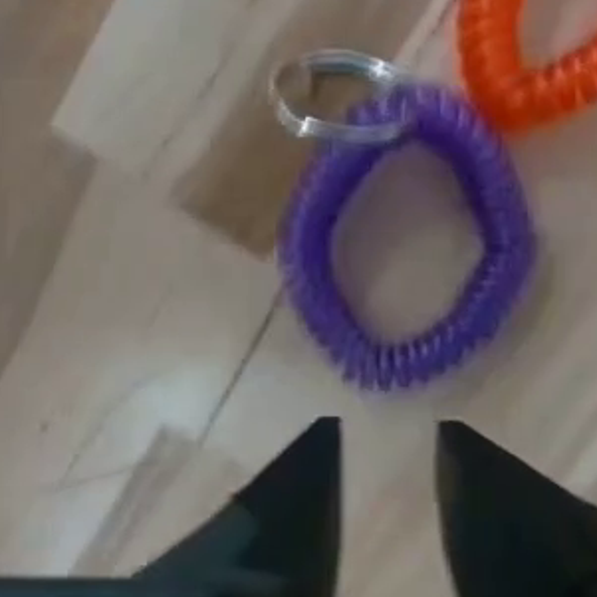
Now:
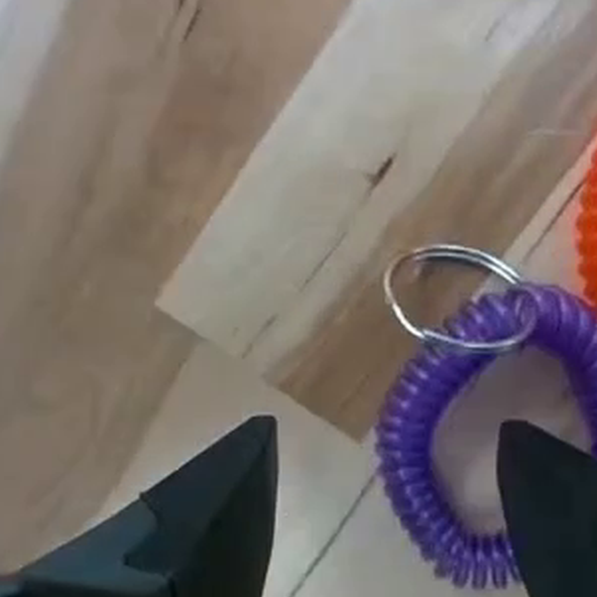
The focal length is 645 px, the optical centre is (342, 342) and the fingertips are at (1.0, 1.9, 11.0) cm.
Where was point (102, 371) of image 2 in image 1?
[6, 199]
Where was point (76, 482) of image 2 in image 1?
out of view
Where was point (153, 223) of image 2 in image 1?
[39, 42]
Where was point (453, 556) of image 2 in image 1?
[358, 359]
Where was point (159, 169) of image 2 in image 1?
out of view
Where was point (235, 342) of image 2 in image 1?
[135, 162]
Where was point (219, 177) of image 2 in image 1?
out of view
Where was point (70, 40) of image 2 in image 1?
out of view
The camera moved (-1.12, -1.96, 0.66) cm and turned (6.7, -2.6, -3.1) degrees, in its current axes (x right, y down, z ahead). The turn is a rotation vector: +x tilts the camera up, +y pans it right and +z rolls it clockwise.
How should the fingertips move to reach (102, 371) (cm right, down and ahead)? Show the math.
Match in image 1: (6, 199)
Lens distortion: small
With the camera's turn undone = (6, 199) rotated by (-6.7, 2.6, 3.1) degrees = (54, 262)
Parallax in y = 262 - 371 = -109 px
Pixels from centre = 262 - 342 = -80 px
Depth = (focal length · move down - pixels from centre · move ahead) / parallax = (645 · (-1.96) - (-80) · 0.66) / (-109) = (-1264.2 - (-52.8)) / (-109) = -1211.4 / (-109) = 11.1 cm
Right of the camera = (x - centre x) · depth / focal length = (102 - 342) · 11.1 / 645 = -4.1 cm
Down from the camera = (y - centre y) · depth / focal length = (371 - 342) · 11.1 / 645 = 0.5 cm
Offset = (right, down, depth) - fingertips = (-4.1, 0.5, 11.1) - (1.0, 1.9, 11.0) = (-5.1, -1.4, 0.1) cm
Between the fingers? no
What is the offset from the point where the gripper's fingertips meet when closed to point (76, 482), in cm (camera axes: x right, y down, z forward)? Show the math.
Match in image 1: out of view, so can't triangulate
Estimated depth ≈ 11.4 cm
Right of the camera = (x - centre x) · depth / focal length = (76 - 342) · 11.4 / 645 = -4.7 cm
Down from the camera = (y - centre y) · depth / focal length = (482 - 342) · 11.4 / 645 = 2.5 cm
Offset = (right, down, depth) - fingertips = (-4.7, 2.5, 11.4) - (1.0, 1.9, 11.0) = (-5.7, 0.6, 0.4) cm
Between the fingers? no
